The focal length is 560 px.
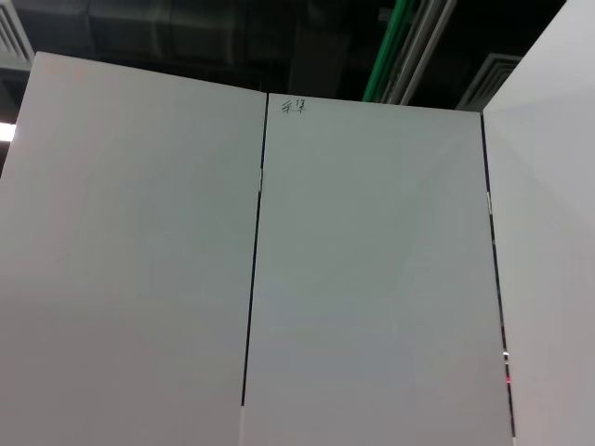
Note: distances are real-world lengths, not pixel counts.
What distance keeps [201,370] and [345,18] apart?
6.306 feet

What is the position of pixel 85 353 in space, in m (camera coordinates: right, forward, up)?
(-0.298, 0.776, -0.177)

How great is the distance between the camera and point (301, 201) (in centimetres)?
89.0

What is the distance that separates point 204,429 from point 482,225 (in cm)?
52.1

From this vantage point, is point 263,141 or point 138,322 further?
point 263,141

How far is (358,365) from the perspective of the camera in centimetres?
80.9

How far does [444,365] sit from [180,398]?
1.234 ft

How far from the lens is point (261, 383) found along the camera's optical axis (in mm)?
788

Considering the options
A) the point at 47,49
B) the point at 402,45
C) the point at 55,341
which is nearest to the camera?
the point at 55,341

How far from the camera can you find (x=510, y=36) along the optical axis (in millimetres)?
2390

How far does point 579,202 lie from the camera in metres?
0.706

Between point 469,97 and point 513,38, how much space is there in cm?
36.1

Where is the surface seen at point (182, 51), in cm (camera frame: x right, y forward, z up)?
(-53.9, 252.6, 77.1)

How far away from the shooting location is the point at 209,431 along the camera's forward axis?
0.761 m

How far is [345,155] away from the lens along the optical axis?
0.928 m

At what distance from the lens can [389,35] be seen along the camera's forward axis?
2.158m

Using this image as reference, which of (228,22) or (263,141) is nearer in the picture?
(263,141)

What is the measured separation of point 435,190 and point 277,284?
30.5cm

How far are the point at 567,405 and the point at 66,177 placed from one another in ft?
2.481

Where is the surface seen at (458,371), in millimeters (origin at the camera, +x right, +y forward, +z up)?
(224, 819, -213)

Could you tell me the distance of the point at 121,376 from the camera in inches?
30.40

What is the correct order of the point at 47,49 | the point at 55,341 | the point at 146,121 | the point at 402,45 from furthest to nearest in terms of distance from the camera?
the point at 47,49, the point at 402,45, the point at 146,121, the point at 55,341
